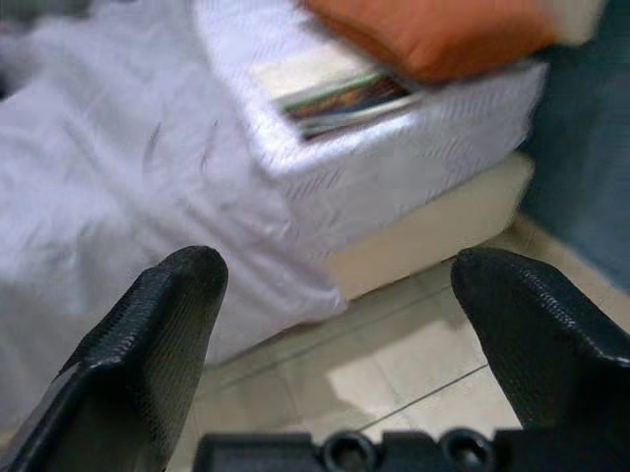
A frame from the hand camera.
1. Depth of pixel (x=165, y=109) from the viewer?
60.0 cm.
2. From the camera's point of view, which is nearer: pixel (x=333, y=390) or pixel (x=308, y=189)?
Pixel (x=308, y=189).
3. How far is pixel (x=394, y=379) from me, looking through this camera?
78.3 cm.
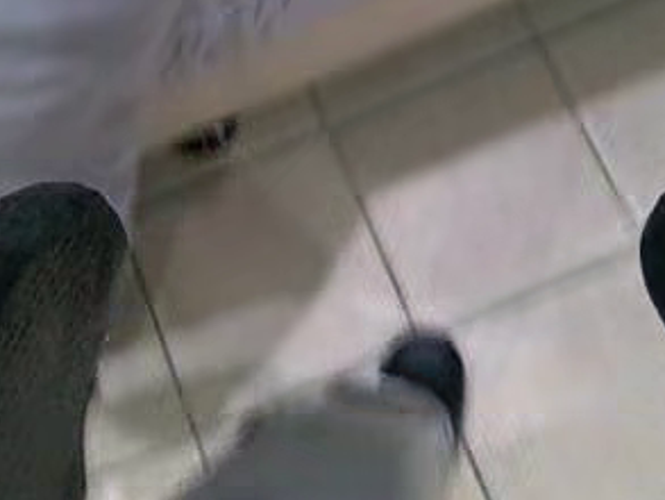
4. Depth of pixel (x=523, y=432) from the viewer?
66.0 cm.
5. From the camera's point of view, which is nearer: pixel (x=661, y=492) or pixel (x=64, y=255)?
Pixel (x=64, y=255).
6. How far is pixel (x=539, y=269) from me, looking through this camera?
67.5 cm.
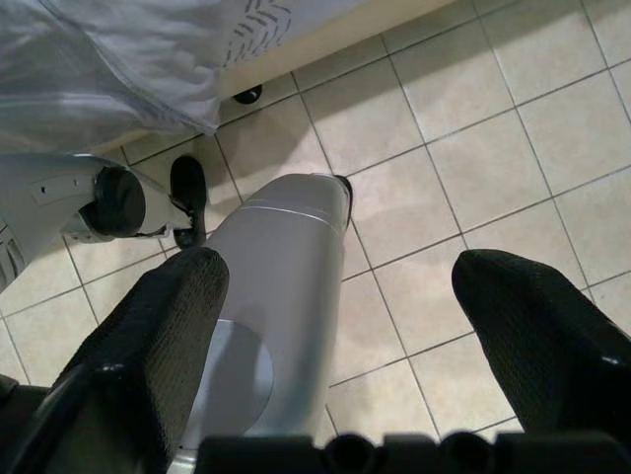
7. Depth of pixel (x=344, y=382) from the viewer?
72.2 cm.
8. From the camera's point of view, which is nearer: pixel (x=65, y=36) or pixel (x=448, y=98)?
Pixel (x=65, y=36).
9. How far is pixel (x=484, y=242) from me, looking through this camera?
69.8 cm.
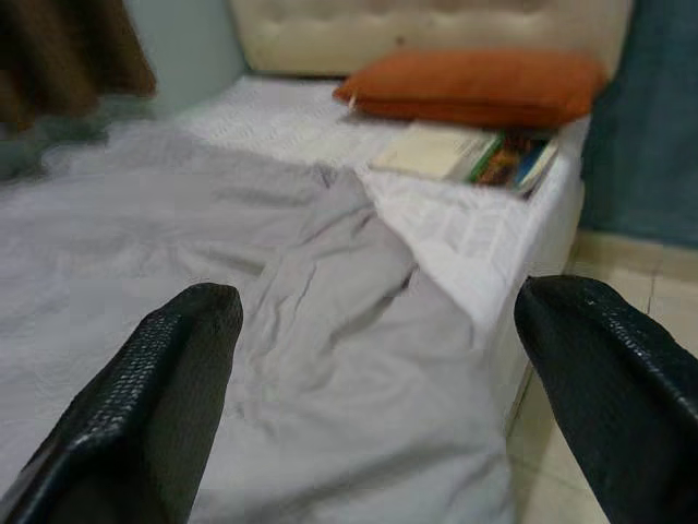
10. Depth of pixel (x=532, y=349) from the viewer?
9.7 cm.
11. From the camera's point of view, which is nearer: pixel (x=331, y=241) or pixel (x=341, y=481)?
Pixel (x=341, y=481).
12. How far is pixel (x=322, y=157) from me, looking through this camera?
82.0 cm.
